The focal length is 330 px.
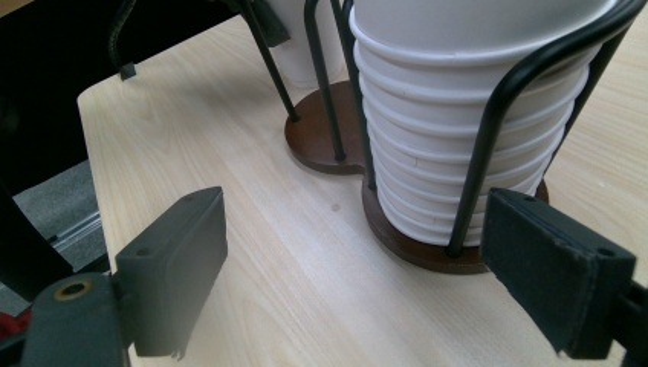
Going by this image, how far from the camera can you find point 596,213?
0.615ft

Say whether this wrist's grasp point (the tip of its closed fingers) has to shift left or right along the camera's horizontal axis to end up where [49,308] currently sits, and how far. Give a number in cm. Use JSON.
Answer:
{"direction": "left", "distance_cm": 5.5}

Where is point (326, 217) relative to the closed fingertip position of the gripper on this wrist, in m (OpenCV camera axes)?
(-0.007, 0.017, 0.112)

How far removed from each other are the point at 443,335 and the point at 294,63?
25.3 cm

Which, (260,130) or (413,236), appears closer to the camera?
(413,236)

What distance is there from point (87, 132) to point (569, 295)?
44.9cm

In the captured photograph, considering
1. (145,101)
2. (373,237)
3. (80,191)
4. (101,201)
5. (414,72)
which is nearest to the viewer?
(414,72)

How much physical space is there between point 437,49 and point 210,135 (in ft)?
0.847

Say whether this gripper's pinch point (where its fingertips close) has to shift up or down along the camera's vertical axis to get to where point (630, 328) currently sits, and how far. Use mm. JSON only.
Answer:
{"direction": "down", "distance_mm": 20}

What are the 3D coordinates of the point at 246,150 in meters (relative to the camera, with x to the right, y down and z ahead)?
(-0.066, -0.028, 0.288)

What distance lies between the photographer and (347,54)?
0.157 metres

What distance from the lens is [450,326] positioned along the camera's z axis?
0.164 meters

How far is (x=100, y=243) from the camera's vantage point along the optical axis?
1.154 meters

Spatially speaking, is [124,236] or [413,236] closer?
[413,236]

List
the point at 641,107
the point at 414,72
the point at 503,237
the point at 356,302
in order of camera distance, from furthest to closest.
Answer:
the point at 641,107, the point at 356,302, the point at 414,72, the point at 503,237

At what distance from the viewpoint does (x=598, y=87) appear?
24.9 centimetres

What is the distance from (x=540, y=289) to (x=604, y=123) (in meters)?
0.218

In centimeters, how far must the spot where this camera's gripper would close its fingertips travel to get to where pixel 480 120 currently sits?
5.3

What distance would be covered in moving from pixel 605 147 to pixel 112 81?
542 millimetres

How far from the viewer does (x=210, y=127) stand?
32.4cm

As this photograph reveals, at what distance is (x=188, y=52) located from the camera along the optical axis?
1.501ft

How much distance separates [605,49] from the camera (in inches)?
4.69

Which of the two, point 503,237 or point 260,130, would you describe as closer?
point 503,237

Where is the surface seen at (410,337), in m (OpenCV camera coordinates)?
(0.043, 0.077, 0.165)

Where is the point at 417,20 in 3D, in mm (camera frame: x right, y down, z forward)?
(28, -48, 98)

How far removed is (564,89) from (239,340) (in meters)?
0.189

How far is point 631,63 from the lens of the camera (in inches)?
10.16
